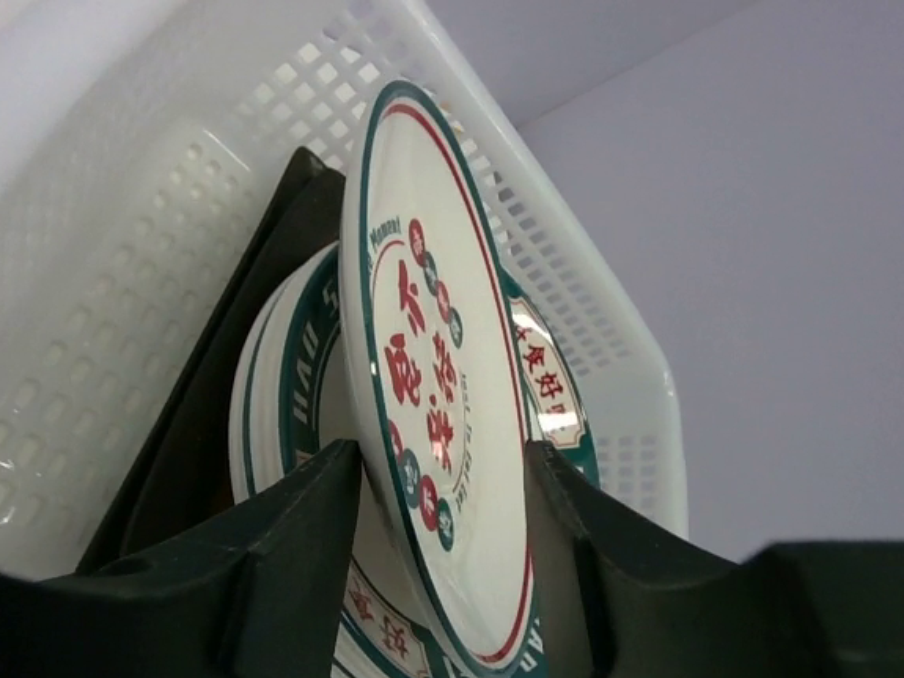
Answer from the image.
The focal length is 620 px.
### I need to center on the plastic bin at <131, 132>. Shift left or right?
For the plastic bin, it's left.

### Along the tool's pointing axis, how far past the tip is the plastic bin?
128 millimetres along the approach axis.

### Are the gripper fingertips closer than 180 millimetres to the round plate at <431, 211>?
yes

